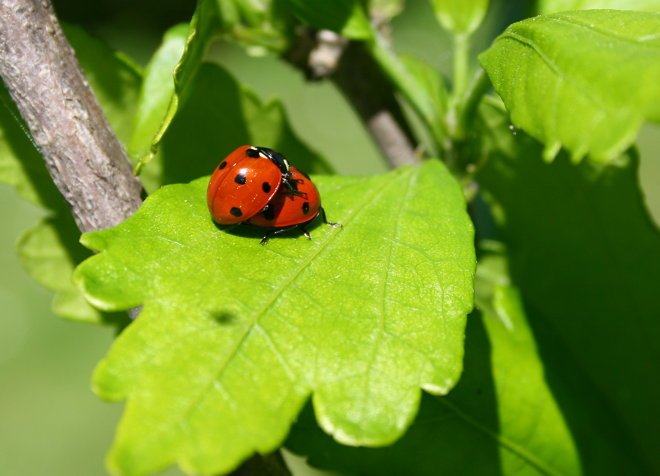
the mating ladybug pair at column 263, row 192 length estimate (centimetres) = 1.0
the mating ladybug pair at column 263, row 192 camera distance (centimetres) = 6.5
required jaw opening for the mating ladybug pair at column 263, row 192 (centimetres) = 0.7
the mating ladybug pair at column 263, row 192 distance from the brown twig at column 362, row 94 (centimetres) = 1.7
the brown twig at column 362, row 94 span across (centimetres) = 0.4
